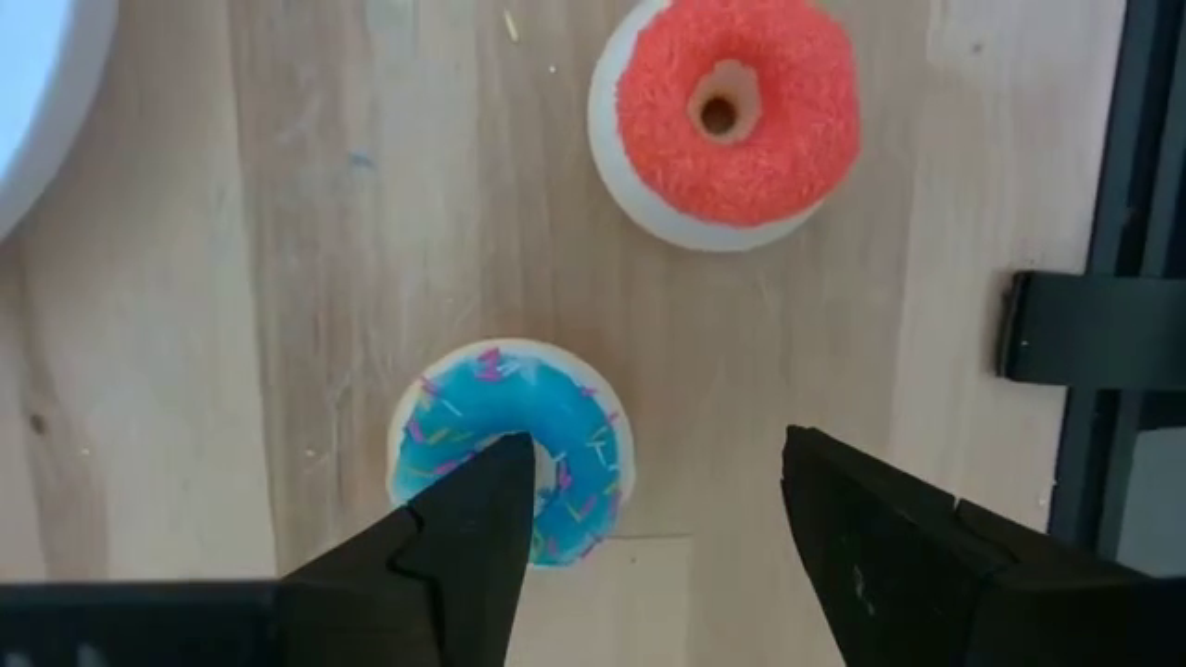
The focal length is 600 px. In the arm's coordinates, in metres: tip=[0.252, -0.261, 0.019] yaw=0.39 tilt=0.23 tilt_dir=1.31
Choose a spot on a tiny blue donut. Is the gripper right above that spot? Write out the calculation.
Tiny blue donut: pixel (504, 399)
Where the gripper would land: (634, 415)
Error right in the image ≈ -0.026 m
Error up in the image ≈ 0.007 m
Image right, in the arm's axes = (cos(yaw), sin(yaw)) = (cos(0.39), sin(0.39)) = (0.925, 0.380)
Image up, in the arm's axes = (-sin(yaw), cos(yaw)) = (-0.380, 0.925)
Move = error right * image right + error up * image up = -0.026 * (0.925, 0.380) + 0.007 * (-0.380, 0.925) = (-0.027, -0.003) m
New position = tip + move = (0.252, -0.261) + (-0.027, -0.003) = (0.225, -0.264) m
Length of the move = sqrt((-0.027)^2 + (-0.003)^2) = 0.027 m
Lined up (within 0.02 m)? 0.027 >= 0.02, so no
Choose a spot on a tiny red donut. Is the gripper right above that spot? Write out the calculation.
Tiny red donut: pixel (723, 115)
Where the gripper would land: (634, 415)
Error right in the image ≈ 0.014 m
Error up in the image ≈ 0.059 m
Image right, in the arm's axes = (cos(yaw), sin(yaw)) = (cos(0.39), sin(0.39)) = (0.925, 0.380)
Image up, in the arm's axes = (-sin(yaw), cos(yaw)) = (-0.380, 0.925)
Move = error right * image right + error up * image up = 0.014 * (0.925, 0.380) + 0.059 * (-0.380, 0.925) = (-0.009, 0.060) m
New position = tip + move = (0.252, -0.261) + (-0.009, 0.060) = (0.243, -0.201) m
Length of the move = sqrt((-0.009)^2 + 0.060^2) = 0.061 m
Lined up (within 0.02 m)? 0.061 >= 0.02, so no
